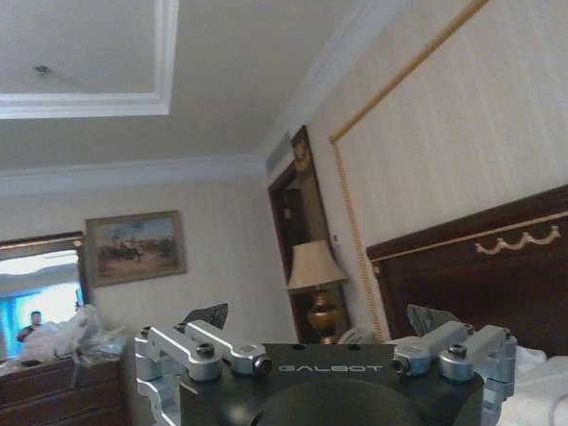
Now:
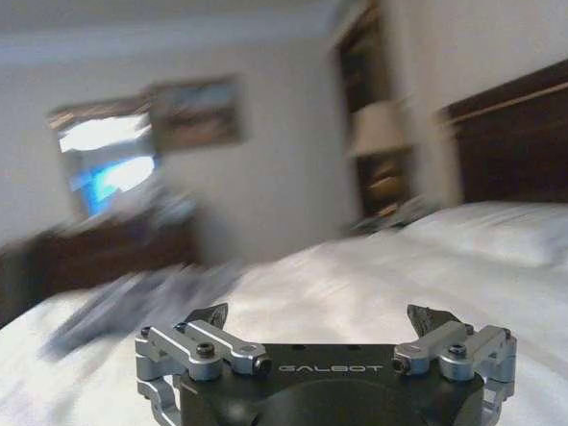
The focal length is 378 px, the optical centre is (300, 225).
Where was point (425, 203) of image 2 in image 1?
[360, 336]
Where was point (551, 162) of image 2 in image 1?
[461, 301]
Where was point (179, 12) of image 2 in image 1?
[124, 156]
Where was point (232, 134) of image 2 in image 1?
[171, 266]
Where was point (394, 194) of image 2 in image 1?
[332, 326]
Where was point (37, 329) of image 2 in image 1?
out of view
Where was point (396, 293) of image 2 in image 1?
out of view
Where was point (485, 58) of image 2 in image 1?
[397, 210]
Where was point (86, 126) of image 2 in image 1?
[12, 262]
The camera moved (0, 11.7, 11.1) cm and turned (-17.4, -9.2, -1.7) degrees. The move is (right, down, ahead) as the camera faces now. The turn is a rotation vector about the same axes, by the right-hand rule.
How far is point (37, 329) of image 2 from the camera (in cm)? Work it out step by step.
Match in image 1: out of view, so can't triangulate
Estimated depth: about 122.0 cm
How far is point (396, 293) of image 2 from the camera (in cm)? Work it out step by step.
Match in image 1: out of view, so can't triangulate
Estimated depth: about 84.2 cm
